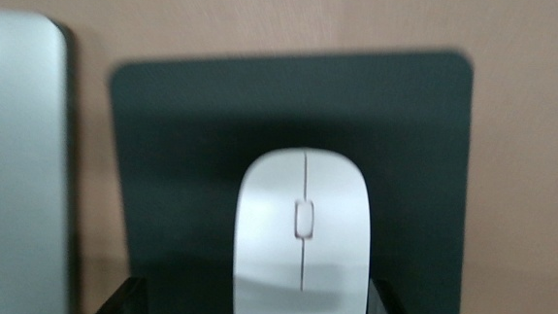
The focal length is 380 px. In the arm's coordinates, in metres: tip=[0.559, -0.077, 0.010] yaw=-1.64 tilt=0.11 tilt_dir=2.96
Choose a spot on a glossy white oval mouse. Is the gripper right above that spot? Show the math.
Glossy white oval mouse: pixel (302, 258)
Going straight down, the gripper lands at: (259, 279)
Gap right in the image ≈ 0.019 m
Gap up in the image ≈ 0.010 m
Image right, in the arm's axes = (cos(yaw), sin(yaw)) = (cos(-1.64), sin(-1.64)) = (-0.069, -0.998)
Image up, in the arm's axes = (-sin(yaw), cos(yaw)) = (0.998, -0.069)
Move = gap right * image right + gap up * image up = 0.019 * (-0.069, -0.998) + 0.010 * (0.998, -0.069) = (0.009, -0.020) m
Goal = tip + move = (0.559, -0.077) + (0.009, -0.020) = (0.568, -0.097) m
Length of the move = sqrt(0.009^2 + (-0.020)^2) = 0.022 m
Lined up (within 0.02 m)? 0.022 >= 0.02, so no
